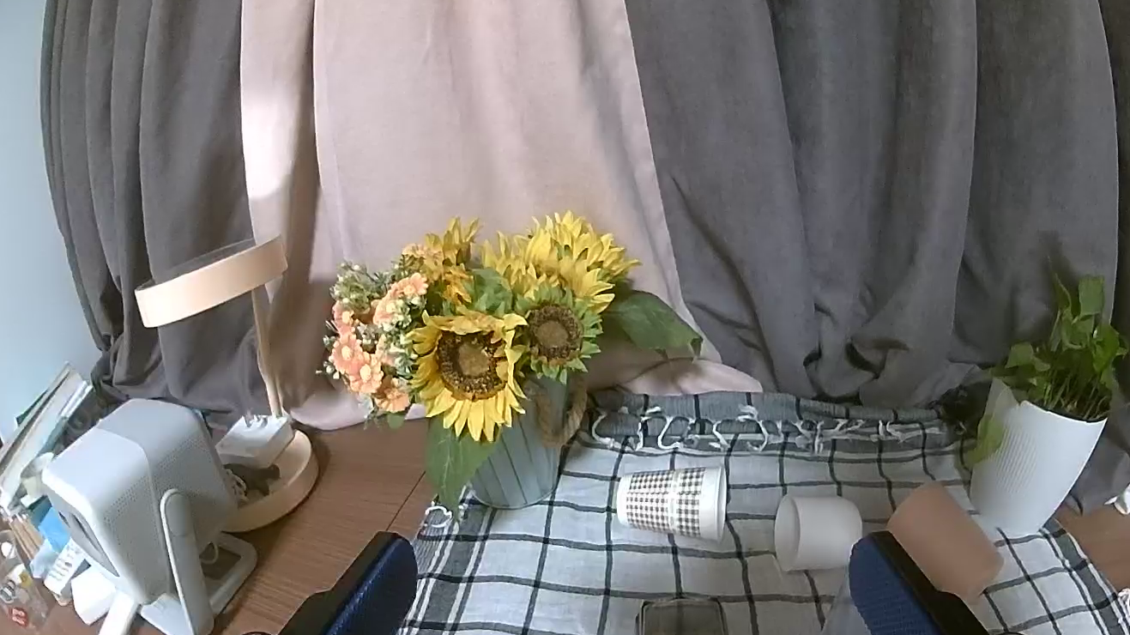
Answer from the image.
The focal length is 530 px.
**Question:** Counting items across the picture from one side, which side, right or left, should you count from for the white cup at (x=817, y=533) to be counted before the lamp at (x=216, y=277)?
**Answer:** Right

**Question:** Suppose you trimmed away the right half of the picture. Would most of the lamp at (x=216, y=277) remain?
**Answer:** Yes

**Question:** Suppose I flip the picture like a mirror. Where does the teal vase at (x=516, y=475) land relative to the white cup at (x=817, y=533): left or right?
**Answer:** Right

